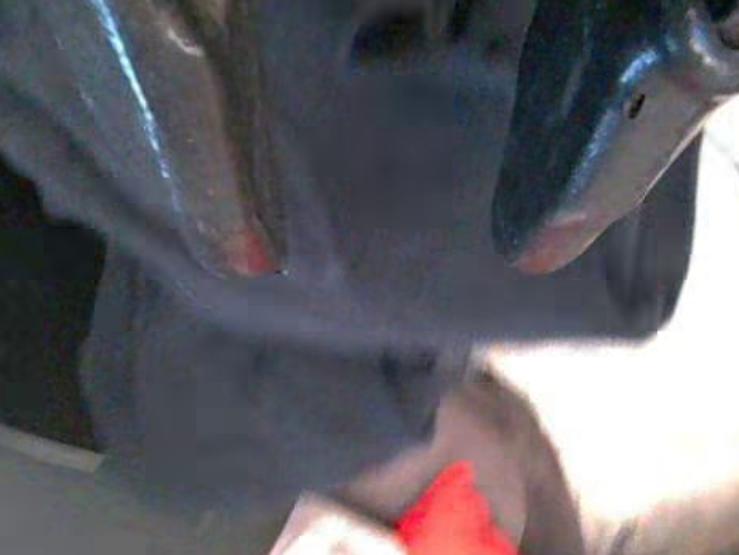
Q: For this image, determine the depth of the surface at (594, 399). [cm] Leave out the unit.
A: 110
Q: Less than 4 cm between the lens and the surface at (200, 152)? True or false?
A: false
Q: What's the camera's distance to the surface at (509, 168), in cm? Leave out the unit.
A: 10
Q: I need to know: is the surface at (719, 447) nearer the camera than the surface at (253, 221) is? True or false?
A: false
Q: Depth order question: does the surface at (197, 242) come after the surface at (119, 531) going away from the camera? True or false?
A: false
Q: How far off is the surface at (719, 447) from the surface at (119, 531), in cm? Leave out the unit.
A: 114
